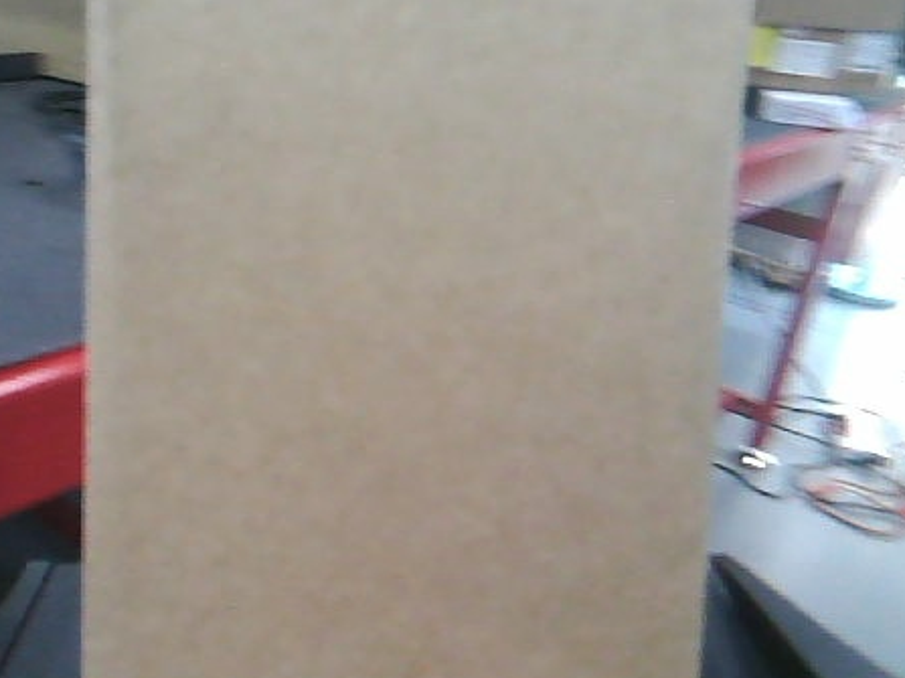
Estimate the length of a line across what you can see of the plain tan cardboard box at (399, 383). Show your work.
Physical size ~ 4.8 cm
Edges: (91, 381), (715, 387)
Apparent size = sqrt((715 - 91)**2 + (387 - 381)**2) = 624 px
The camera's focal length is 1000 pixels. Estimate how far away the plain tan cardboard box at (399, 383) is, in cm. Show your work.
Distance from the camera = focal length * physical size / apparent size = 1000 * 4.8 / 624 = 7.7 cm
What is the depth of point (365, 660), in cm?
7.8
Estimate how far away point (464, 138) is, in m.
0.073
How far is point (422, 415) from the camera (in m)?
0.075
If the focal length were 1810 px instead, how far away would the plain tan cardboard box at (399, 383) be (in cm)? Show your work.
Distance from the camera = focal length * physical size / apparent size = 1810 * 4.8 / 624 = 13.9 cm
